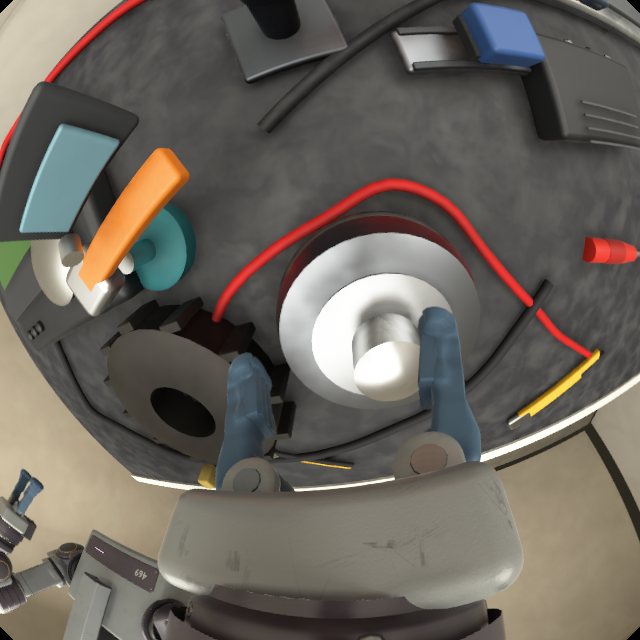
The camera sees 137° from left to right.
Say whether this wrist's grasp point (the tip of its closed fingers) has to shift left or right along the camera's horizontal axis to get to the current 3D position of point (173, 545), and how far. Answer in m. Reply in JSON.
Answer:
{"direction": "left", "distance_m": 0.040}

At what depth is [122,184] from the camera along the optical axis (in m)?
0.22

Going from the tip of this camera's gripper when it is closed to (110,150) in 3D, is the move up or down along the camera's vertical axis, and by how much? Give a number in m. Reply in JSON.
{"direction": "up", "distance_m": 0.091}

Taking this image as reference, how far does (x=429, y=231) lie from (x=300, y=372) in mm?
164

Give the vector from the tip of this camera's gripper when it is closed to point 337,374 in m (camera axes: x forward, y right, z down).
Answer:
(0.108, 0.006, 0.034)

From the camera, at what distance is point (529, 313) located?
26.1 cm

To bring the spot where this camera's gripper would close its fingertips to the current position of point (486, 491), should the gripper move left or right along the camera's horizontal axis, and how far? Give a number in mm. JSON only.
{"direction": "right", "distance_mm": 19}

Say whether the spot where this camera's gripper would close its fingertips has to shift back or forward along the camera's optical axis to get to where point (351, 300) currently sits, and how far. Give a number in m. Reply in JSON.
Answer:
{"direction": "forward", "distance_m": 0.072}

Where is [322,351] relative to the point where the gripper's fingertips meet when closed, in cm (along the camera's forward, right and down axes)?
(9.6, -0.7, 1.2)

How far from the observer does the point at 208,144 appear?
20.8 centimetres

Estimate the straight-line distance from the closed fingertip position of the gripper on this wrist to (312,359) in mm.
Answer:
110

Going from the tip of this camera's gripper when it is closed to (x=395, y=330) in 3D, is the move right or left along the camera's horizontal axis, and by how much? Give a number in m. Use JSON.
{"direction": "right", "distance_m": 0.043}

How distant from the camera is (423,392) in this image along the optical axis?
0.08m

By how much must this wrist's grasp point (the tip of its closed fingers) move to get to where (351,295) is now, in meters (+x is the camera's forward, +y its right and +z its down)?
(0.070, 0.014, -0.032)

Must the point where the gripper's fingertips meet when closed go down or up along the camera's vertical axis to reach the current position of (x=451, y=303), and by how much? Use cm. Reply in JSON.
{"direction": "up", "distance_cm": 2.7}

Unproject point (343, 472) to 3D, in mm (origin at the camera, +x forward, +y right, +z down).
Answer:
(467, 46, 301)

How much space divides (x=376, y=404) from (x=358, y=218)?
17.7 centimetres

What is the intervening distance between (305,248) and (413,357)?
0.12m

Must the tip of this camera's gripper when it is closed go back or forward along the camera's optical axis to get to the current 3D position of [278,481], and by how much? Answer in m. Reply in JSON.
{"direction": "back", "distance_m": 0.057}

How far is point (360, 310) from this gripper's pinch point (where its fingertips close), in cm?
8.2
